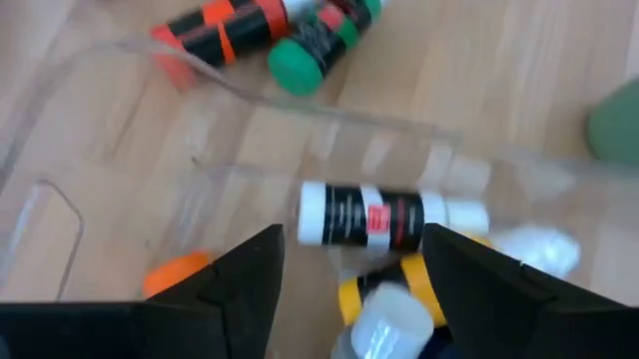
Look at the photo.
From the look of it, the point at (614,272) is 19.4 centimeters from the camera.
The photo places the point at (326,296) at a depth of 18.1 centimeters.
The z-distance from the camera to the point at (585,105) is 21.6 centimeters.
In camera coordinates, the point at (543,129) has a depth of 21.1 centimeters.
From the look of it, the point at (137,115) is 19.6 centimeters from the camera.
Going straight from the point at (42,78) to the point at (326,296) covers 21.6 centimeters.
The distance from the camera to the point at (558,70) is 22.0 centimeters.
